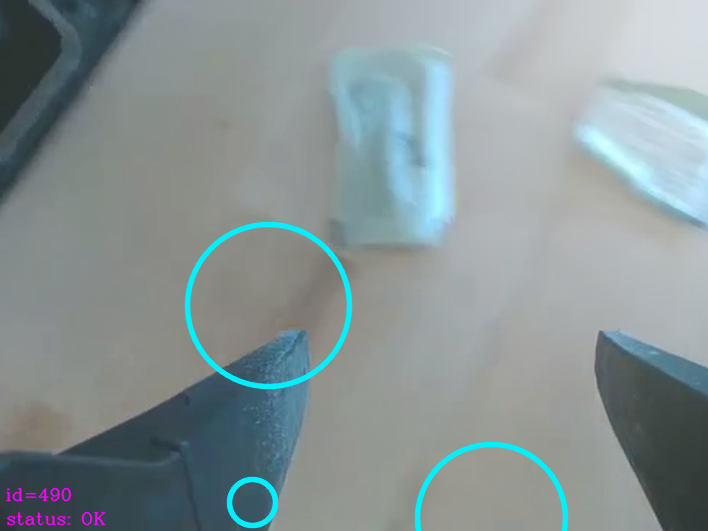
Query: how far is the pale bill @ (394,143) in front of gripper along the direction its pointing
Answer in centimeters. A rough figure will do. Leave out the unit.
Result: 5
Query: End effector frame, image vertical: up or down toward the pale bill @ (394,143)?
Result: up
